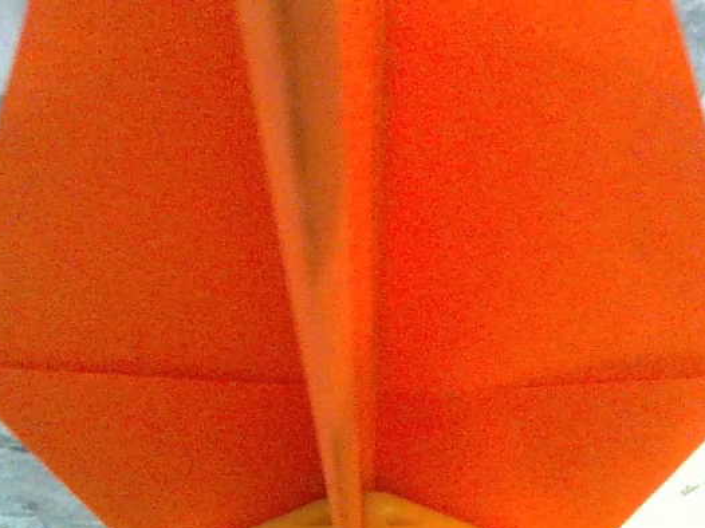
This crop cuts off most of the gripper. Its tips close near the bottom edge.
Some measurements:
(1) Looking at the image, how far left or right of the fingertips is the orange wings near (x=142, y=253)?
Solution: 28 millimeters to the left
(2) In the camera's picture, would you move the gripper up or down to point at the orange wings near (x=142, y=253)?
Solution: Up
(3) how far away is the orange wings near (x=142, y=253) from the camera in this shot
Solution: 68 millimeters
